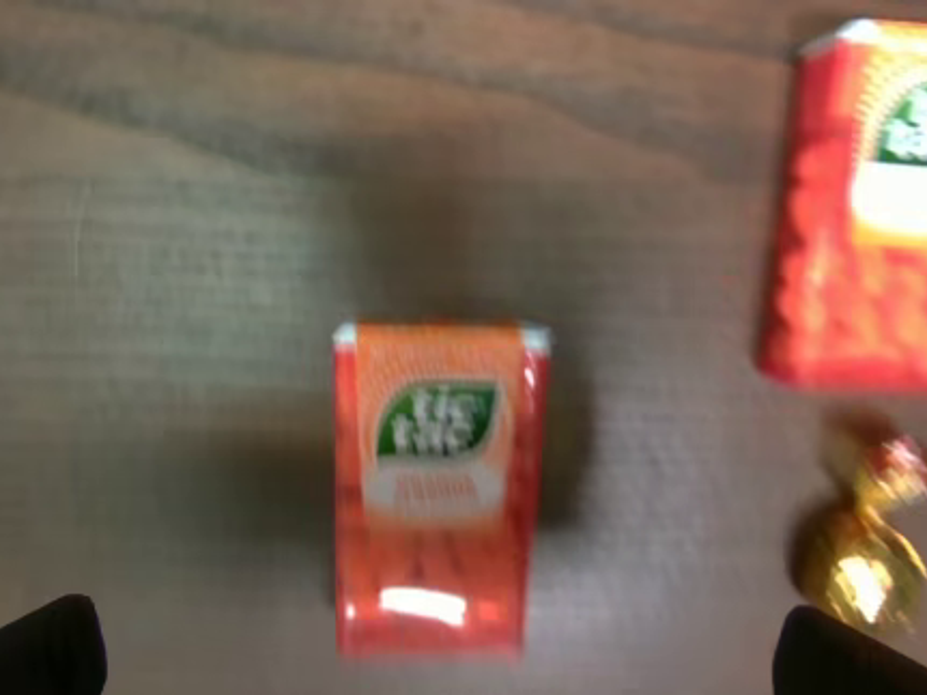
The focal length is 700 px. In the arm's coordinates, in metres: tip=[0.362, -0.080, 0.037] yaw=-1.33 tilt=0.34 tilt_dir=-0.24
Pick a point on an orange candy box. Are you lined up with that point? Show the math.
Orange candy box: pixel (429, 485)
Where the gripper would land: (406, 542)
Gap right in the image ≈ 0.004 m
Gap up in the image ≈ 0.011 m
Image right, in the arm's axes = (cos(yaw), sin(yaw)) = (cos(-1.33), sin(-1.33)) = (0.238, -0.971)
Image up, in the arm's axes = (-sin(yaw), cos(yaw)) = (0.971, 0.238)
Move = gap right × image right + gap up × image up = 0.004 × (0.238, -0.971) + 0.011 × (0.971, 0.238) = (0.012, -0.001) m
Goal = tip + move = (0.362, -0.080) + (0.012, -0.001) = (0.374, -0.081) m
Distance to move = √(0.012² + (-0.001)²) = 0.012 m
Lined up (within 0.02 m)? 0.012 < 0.02, so yes
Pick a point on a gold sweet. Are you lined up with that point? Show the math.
Gold sweet: pixel (870, 541)
Where the gripper would land: (406, 542)
Gap right in the image ≈ 0.096 m
Gap up in the image ≈ -0.004 m
Image right, in the arm's axes = (cos(yaw), sin(yaw)) = (cos(-1.33), sin(-1.33)) = (0.238, -0.971)
Image up, in the arm's axes = (-sin(yaw), cos(yaw)) = (0.971, 0.238)
Move = gap right × image right + gap up × image up = 0.096 × (0.238, -0.971) + (-0.004) × (0.971, 0.238) = (0.019, -0.094) m
Goal = tip + move = (0.362, -0.080) + (0.019, -0.094) = (0.381, -0.174) m
Distance to move = √(0.019² + (-0.094)²) = 0.096 m
Lined up (within 0.02 m)? 0.096 ≥ 0.02, so no
